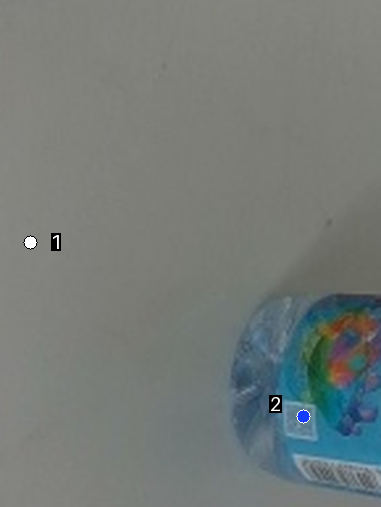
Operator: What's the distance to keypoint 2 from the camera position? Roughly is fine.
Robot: 37 centimeters
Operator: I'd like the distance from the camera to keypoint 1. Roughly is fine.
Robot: 32 centimeters
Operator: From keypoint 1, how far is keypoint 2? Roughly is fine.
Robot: 11 centimeters
